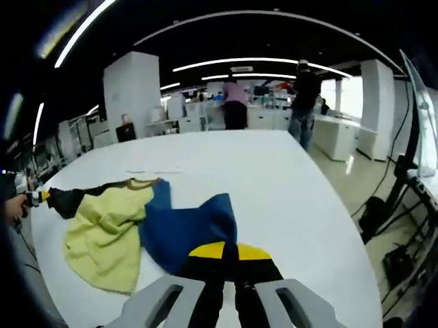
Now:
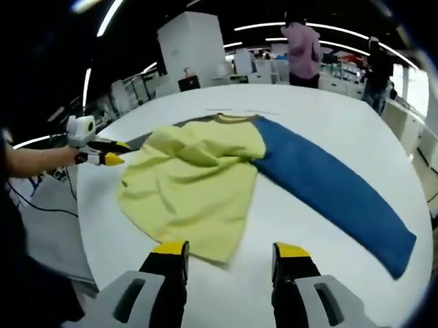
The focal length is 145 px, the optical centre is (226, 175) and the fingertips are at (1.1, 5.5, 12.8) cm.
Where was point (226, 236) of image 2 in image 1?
[129, 275]
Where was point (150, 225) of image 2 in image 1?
[87, 276]
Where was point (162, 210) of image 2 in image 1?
[93, 265]
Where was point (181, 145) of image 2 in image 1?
[99, 216]
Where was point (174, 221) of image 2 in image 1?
[99, 272]
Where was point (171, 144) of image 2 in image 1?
[93, 214]
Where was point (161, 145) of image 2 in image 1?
[87, 214]
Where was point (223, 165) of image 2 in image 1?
[121, 231]
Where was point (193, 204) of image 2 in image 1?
[108, 261]
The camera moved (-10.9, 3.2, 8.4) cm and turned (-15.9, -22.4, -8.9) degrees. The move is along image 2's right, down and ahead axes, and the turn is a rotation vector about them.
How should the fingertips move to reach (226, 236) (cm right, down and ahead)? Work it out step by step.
Match in image 1: (129, 275)
Lens distortion: too large to triangulate
Estimated depth ≈ 14.3 cm
Right of the camera ≈ 0.0 cm
Down from the camera ≈ 6.4 cm
From the fingertips = (right, down, depth) - fingertips = (0.0, 6.4, 14.3) - (1.1, 5.5, 12.8) = (-1.1, 0.9, 1.5) cm
If I closed now, would that point be between the fingertips? no
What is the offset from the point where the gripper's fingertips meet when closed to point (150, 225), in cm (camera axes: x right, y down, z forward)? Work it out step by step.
Match in image 1: (87, 276)
Lens distortion: too large to triangulate
Estimated depth ≈ 16.7 cm
Right of the camera ≈ -10.3 cm
Down from the camera ≈ 6.7 cm
From the fingertips = (right, down, depth) - fingertips = (-10.3, 6.7, 16.7) - (1.1, 5.5, 12.8) = (-11.4, 1.2, 3.9) cm
If I closed now, would that point be between the fingertips? no
